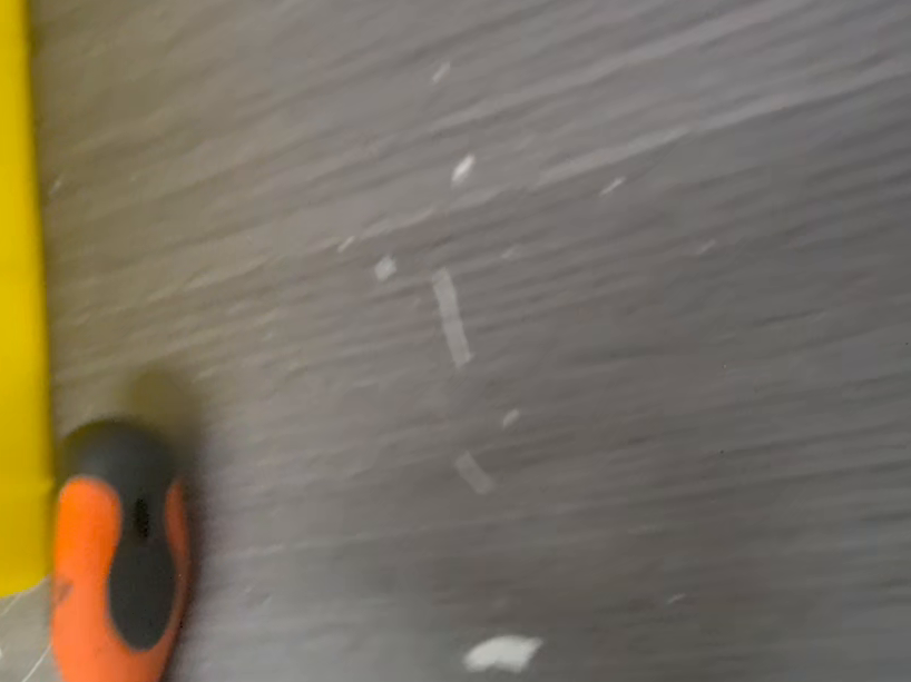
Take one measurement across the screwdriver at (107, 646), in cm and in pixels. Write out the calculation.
Physical size ≈ 2.1 cm
Opposite edges: (51, 644), (170, 649)
Apparent size = √((170 − 51)² + (649 − 644)²) = 119 px
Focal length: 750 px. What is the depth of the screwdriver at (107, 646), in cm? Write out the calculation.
Depth = focal length × physical size ÷ apparent size = 750 × 2.1 ÷ 119 = 13.2 cm
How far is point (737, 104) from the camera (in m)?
0.12
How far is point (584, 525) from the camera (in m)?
0.13
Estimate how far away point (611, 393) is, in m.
0.12
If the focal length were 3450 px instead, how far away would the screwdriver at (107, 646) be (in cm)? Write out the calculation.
Depth = focal length × physical size ÷ apparent size = 3450 × 2.1 ÷ 119 = 60.9 cm
